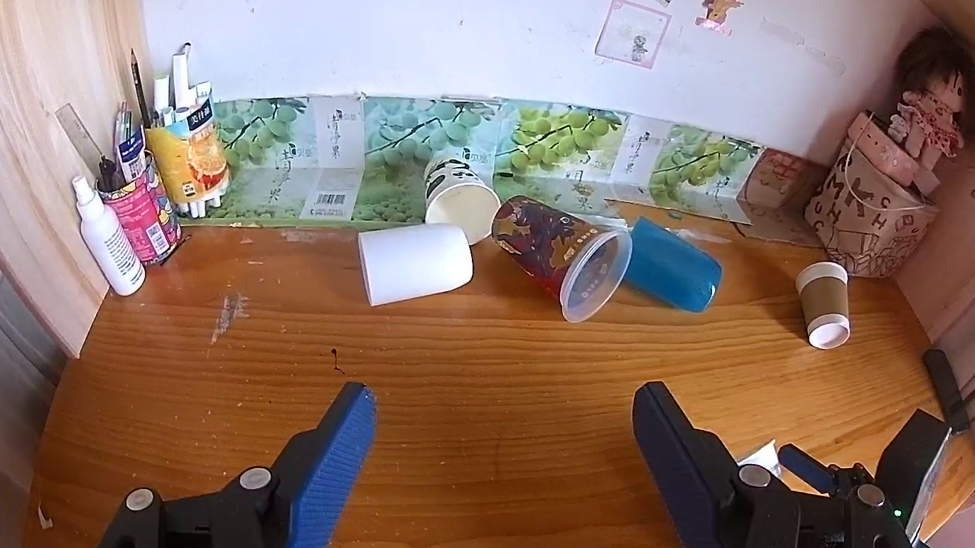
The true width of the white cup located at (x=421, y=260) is 5.9 centimetres.
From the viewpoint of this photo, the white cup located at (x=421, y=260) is 35.5 centimetres away.
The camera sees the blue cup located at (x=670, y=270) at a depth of 39.5 centimetres.
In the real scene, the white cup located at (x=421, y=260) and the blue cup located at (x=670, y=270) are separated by 23.1 centimetres, point to point.
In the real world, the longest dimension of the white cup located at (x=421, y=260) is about 9.2 centimetres.
